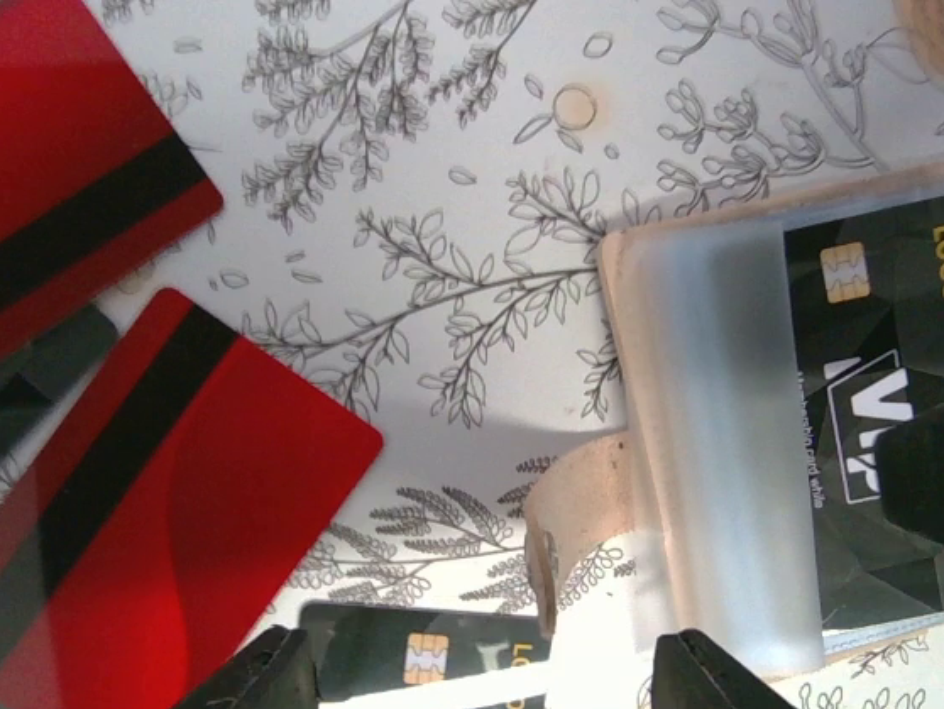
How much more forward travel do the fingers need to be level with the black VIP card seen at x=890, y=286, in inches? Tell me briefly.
2.8 inches forward.
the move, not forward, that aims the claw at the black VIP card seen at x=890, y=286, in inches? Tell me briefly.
Jog 3.2 inches to the right and 1.2 inches up.
